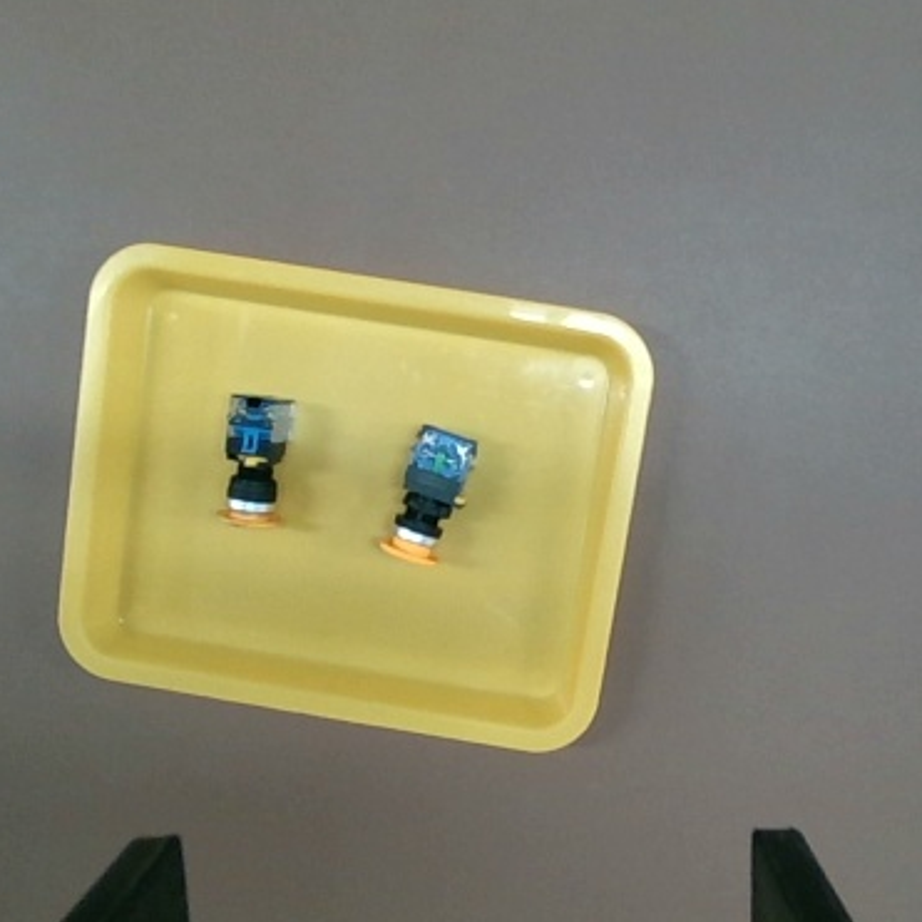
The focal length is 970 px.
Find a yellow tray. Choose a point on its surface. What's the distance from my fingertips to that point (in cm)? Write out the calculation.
Where the fingertips would meet: at (469, 848), depth ≈ 16.4 cm
Yellow tray: at (480, 644), depth ≈ 60.2 cm
Forward = object depth - fingertip depth = 60.2 - 16.4 = 43.8 cm
Right of the fingertips ≈ -2.2 cm
Down from the fingertips ≈ 3.2 cm
Straight-line distance = √(forward² + right² + down²) = √(43.8² + (-2.2)² + 3.2²) = 44.0 cm
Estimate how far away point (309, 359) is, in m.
0.585
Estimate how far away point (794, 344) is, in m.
0.570
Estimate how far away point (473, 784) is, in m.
0.612
